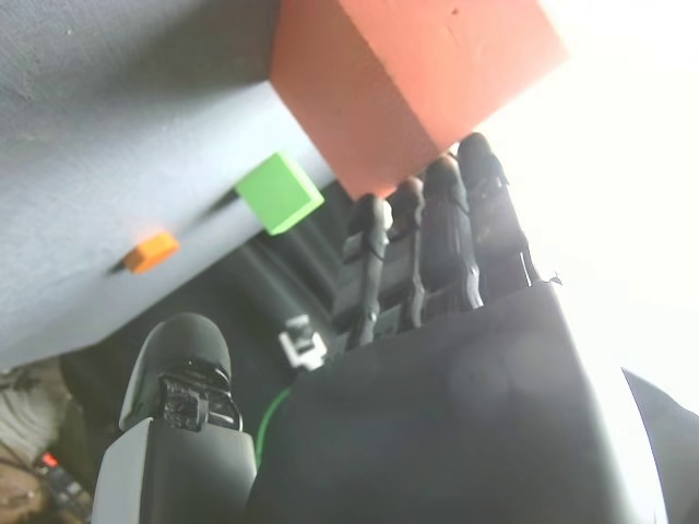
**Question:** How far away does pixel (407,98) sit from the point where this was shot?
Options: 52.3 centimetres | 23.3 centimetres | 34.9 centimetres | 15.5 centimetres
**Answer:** 15.5 centimetres

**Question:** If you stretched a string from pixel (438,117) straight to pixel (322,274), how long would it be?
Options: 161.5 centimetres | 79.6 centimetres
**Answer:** 79.6 centimetres

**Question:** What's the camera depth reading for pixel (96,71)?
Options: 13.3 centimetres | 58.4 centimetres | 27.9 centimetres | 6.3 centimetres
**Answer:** 13.3 centimetres

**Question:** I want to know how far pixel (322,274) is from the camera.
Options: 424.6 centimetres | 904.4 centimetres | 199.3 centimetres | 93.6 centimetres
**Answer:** 93.6 centimetres

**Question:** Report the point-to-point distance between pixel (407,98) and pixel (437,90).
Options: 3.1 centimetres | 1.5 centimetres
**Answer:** 1.5 centimetres

